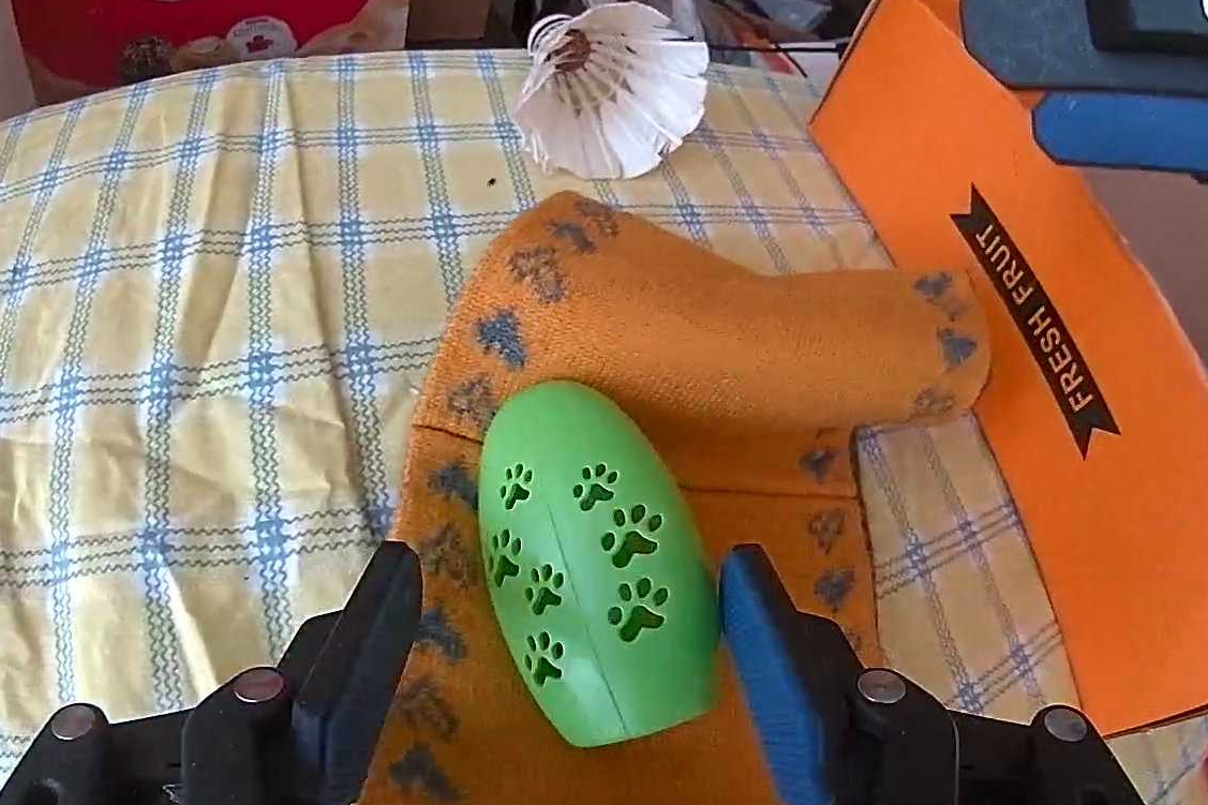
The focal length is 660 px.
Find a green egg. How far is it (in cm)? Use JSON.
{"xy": [600, 585], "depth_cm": 10.4}
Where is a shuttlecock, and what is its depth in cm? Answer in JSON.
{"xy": [612, 91], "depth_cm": 23.9}
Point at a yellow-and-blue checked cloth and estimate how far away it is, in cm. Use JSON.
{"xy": [130, 339], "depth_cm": 15.4}
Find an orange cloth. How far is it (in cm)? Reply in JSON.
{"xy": [748, 377], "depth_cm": 14.1}
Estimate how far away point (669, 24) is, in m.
0.199
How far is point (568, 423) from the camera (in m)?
0.121
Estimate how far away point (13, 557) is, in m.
0.117
